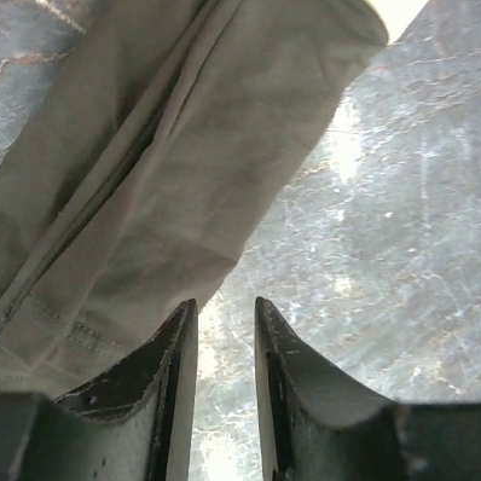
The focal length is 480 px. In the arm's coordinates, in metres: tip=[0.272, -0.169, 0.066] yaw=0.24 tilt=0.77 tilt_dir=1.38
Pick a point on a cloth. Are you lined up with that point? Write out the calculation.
Cloth: pixel (195, 96)
Spot straight below the gripper: (188, 281)
Error right in the image ≈ 0.003 m
Error up in the image ≈ 0.069 m
Image right, in the arm's axes = (cos(yaw), sin(yaw)) = (cos(0.24), sin(0.24)) = (0.971, 0.238)
Image up, in the arm's axes = (-sin(yaw), cos(yaw)) = (-0.238, 0.971)
Move = error right × image right + error up × image up = 0.003 × (0.971, 0.238) + 0.069 × (-0.238, 0.971) = (-0.014, 0.068) m
Target = tip + move = (0.272, -0.169) + (-0.014, 0.068) = (0.258, -0.101) m
Distance to move = √((-0.014)² + 0.068²) = 0.069 m
Lined up (within 0.02 m)? 0.069 ≥ 0.02, so no
